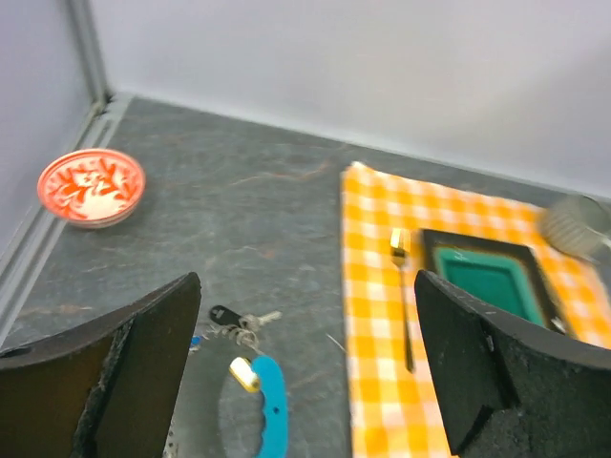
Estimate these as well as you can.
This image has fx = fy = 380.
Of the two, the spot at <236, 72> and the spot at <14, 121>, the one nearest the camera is the spot at <14, 121>.
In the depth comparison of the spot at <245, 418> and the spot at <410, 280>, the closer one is the spot at <245, 418>.
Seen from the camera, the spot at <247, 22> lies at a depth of 55 cm.
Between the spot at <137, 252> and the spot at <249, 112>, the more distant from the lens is the spot at <249, 112>.
